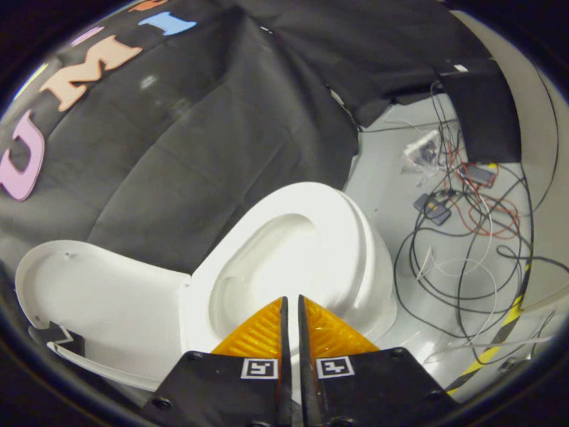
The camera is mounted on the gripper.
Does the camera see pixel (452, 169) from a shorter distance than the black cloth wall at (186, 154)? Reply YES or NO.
YES
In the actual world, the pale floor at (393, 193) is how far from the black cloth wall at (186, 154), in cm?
About 66.1 cm.
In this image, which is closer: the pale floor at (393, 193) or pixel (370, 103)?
Looks like the pale floor at (393, 193).
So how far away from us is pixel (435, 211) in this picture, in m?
It's 0.426 m away.
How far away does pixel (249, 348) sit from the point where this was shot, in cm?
Around 8.2 cm.
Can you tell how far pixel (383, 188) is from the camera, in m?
It's 0.621 m away.
